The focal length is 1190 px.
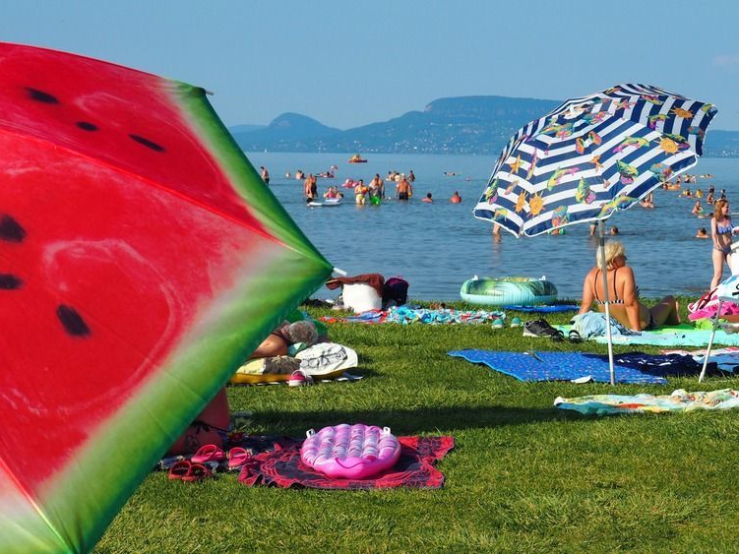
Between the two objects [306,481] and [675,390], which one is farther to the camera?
[675,390]

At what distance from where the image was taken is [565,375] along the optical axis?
9443 millimetres

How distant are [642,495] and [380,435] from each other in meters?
1.52

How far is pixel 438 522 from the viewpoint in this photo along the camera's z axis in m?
5.31

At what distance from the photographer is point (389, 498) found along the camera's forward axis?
226 inches

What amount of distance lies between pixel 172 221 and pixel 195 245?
0.30 feet

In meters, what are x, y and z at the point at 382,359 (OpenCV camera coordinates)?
(0.11, 0.72, 10.38)

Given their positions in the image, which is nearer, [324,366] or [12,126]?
[12,126]

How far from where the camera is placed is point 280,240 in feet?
11.0

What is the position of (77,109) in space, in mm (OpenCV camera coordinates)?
(-852, -488, 3501)

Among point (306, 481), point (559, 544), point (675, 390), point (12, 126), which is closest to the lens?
point (12, 126)

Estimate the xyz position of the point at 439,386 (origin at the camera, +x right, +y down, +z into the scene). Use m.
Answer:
(0.52, 0.82, 8.90)

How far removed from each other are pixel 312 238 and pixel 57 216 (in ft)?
103

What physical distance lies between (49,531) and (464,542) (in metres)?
2.77

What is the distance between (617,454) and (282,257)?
372cm

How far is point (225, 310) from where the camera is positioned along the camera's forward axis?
306 centimetres

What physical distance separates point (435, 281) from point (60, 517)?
65.2 ft

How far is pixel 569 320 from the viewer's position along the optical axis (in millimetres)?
13914

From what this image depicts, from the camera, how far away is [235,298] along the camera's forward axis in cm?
311

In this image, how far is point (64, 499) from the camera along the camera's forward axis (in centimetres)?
256

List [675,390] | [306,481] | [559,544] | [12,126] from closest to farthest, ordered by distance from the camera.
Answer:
1. [12,126]
2. [559,544]
3. [306,481]
4. [675,390]

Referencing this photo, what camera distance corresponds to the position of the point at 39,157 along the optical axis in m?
3.13
